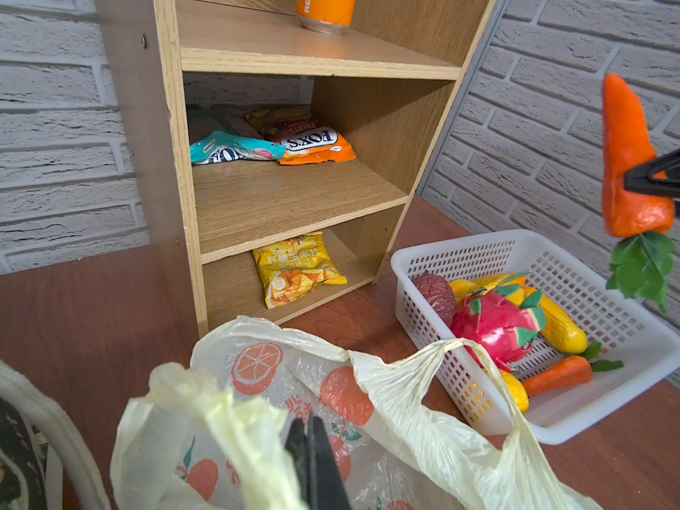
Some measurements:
Q: Tell me the distance between the camera and the spot at [134, 275]. Use a full sentence.
A: Measured from the camera, the spot at [134, 275] is 16.8 in away.
Q: Report the depth value at the spot at [454, 88]. Use a full sentence.
A: Along the camera's viewing axis, the spot at [454, 88] is 14.2 in out.
Q: Estimate the true distance between the spot at [134, 275] and the spot at [504, 110]. Use a full sentence.
A: The real-world distance between the spot at [134, 275] and the spot at [504, 110] is approximately 31.9 in.
Q: How far away from the viewer does the spot at [569, 449] sit? Use a full sentence.
A: The spot at [569, 449] sits 16.2 in from the camera.
Q: Guess how far the spot at [298, 26] is from the lens. Use a full sentence.
A: From where the picture was taken, the spot at [298, 26] is about 13.6 in away.
